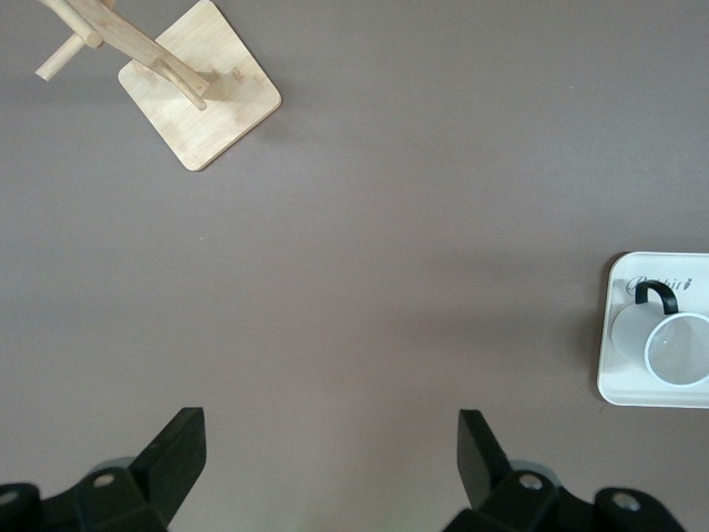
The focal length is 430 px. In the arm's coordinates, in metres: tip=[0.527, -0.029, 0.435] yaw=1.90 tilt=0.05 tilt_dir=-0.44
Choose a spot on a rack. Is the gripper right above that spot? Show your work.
Rack: at (198, 100)
Going straight down, the gripper lands at: (361, 276)
Offset right in the image ≈ -0.154 m
Offset up in the image ≈ 0.201 m
Image right, in the arm's axes = (cos(yaw), sin(yaw)) = (cos(1.90), sin(1.90)) = (-0.323, 0.946)
Image up, in the arm's axes = (-sin(yaw), cos(yaw)) = (-0.946, -0.323)
Move = offset right × image right + offset up × image up = -0.154 × (-0.323, 0.946) + 0.201 × (-0.946, -0.323) = (-0.140, -0.211) m
Target = tip + move = (0.527, -0.029) + (-0.140, -0.211) = (0.387, -0.240) m
Distance to move = √((-0.140)² + (-0.211)²) = 0.253 m
Lined up (within 0.02 m)? 0.253 ≥ 0.02, so no
